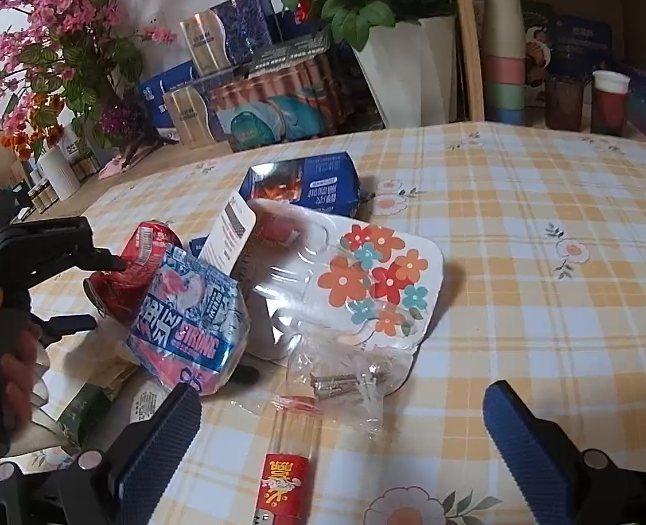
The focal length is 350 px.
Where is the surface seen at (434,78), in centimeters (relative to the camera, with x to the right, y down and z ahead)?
(16.1, -27.9, 45.9)

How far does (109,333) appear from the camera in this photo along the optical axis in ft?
0.96

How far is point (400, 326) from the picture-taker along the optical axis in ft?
0.69

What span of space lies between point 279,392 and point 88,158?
131.9 cm

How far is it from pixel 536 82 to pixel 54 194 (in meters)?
1.53

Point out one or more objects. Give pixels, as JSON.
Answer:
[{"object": "clear-and-red lighter", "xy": [284, 476]}]

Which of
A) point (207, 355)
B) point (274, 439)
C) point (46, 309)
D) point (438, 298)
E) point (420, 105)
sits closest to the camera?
point (274, 439)

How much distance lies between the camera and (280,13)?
0.64 meters

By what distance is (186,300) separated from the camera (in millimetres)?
235

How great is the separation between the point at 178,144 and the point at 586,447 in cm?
107.9

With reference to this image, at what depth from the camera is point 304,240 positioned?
0.24 m

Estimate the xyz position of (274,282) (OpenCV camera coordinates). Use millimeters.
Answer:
(-33, 13, 241)

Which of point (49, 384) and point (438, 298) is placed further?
point (49, 384)

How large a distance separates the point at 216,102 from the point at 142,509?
626mm

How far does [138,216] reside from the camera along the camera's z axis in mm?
496

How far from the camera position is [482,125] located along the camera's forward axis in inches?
17.36

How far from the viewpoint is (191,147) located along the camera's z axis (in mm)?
838

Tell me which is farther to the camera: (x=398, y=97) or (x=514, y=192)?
(x=398, y=97)
